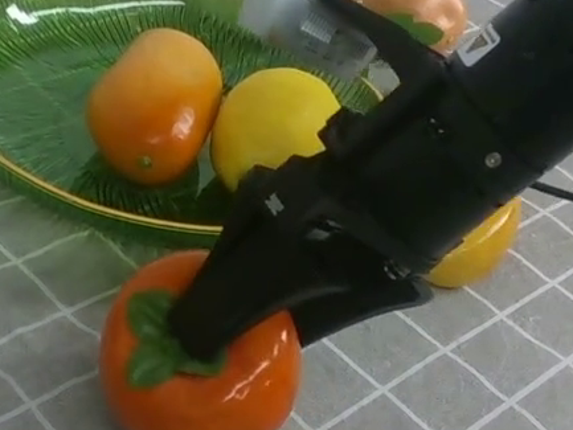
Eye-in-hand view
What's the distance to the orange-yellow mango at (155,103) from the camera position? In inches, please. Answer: 24.4 inches.
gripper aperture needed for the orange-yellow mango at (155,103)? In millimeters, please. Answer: 64 millimeters.
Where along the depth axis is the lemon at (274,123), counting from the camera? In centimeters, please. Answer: 61.1 centimeters.
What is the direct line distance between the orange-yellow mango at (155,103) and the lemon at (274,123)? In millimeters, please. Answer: 63 millimeters.
